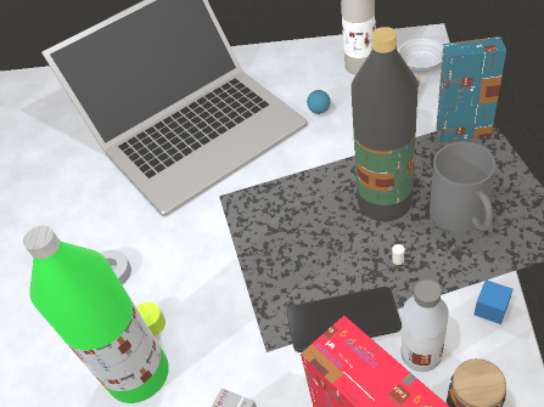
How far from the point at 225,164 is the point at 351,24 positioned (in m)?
0.339

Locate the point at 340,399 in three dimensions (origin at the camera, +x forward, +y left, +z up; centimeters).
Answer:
(51.2, -5.7, -16.4)

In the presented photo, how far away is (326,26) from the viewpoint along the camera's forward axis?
8.321 ft

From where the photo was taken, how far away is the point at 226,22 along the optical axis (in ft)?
8.685

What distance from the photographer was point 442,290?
875 mm

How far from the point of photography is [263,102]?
117.5cm

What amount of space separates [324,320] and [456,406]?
23.0 cm

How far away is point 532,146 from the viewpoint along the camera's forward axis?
6.450ft

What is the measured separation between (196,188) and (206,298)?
21.2cm

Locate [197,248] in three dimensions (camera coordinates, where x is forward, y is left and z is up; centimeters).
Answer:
(99.0, 11.7, -7.1)

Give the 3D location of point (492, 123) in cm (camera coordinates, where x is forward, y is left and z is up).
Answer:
(103.3, -36.8, 13.4)

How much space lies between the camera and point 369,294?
879 millimetres

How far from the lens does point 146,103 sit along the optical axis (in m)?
1.175

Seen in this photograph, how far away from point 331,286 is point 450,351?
7.64 inches

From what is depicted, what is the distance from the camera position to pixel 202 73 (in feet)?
3.982

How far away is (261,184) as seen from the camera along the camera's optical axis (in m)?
1.060
